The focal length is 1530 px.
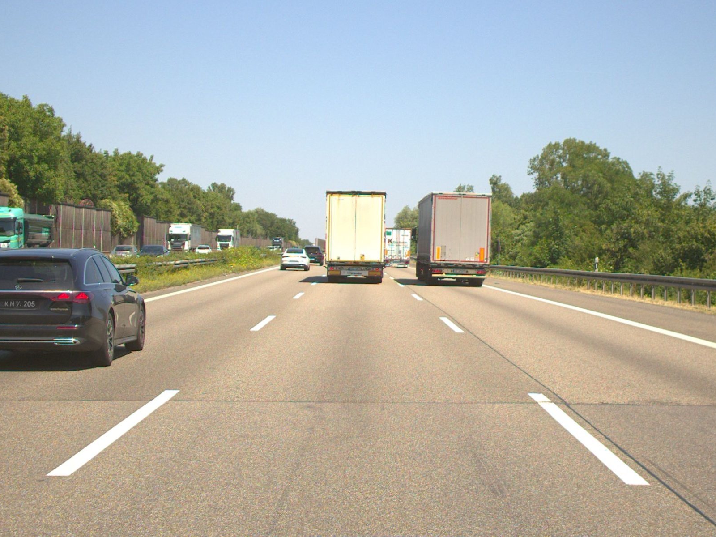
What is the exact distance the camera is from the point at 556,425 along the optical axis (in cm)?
1303

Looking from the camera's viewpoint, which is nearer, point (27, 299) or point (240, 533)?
point (240, 533)

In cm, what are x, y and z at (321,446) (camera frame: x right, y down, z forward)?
(-28, 134, 1159)

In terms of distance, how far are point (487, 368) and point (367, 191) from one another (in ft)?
152

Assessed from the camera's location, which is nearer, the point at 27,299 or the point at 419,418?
the point at 419,418

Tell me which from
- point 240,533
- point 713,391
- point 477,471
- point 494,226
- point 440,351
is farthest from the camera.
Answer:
point 494,226

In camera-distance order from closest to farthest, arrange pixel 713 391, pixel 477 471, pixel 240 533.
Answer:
pixel 240 533
pixel 477 471
pixel 713 391

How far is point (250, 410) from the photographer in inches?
553

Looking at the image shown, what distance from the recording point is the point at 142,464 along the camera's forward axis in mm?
10595

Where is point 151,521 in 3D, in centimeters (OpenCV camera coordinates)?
(-114, 139, 848)

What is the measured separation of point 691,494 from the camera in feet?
31.5

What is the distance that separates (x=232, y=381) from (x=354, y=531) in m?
8.58

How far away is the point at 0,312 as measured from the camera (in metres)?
16.2

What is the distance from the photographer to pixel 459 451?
11.5 metres

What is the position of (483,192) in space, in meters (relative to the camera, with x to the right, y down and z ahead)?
(5.27, -3.16, 64.19)

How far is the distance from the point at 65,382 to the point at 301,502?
7.98 metres

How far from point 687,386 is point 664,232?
58026 mm

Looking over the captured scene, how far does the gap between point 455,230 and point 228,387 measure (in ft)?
160

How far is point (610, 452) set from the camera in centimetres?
1151

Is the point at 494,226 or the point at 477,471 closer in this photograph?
the point at 477,471

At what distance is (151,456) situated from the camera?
10904mm

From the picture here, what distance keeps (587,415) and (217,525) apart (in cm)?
622

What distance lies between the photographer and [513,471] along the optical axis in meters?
10.4
